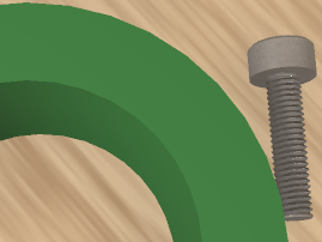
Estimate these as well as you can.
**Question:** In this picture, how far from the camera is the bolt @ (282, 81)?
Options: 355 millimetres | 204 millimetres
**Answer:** 204 millimetres

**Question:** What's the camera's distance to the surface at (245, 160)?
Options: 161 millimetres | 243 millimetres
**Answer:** 161 millimetres

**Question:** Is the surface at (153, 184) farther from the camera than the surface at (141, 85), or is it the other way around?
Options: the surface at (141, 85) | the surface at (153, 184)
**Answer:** the surface at (153, 184)

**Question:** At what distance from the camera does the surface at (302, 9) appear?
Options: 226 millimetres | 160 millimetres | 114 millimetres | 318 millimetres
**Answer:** 226 millimetres

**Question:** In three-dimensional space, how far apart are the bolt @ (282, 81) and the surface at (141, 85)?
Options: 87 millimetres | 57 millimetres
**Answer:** 57 millimetres

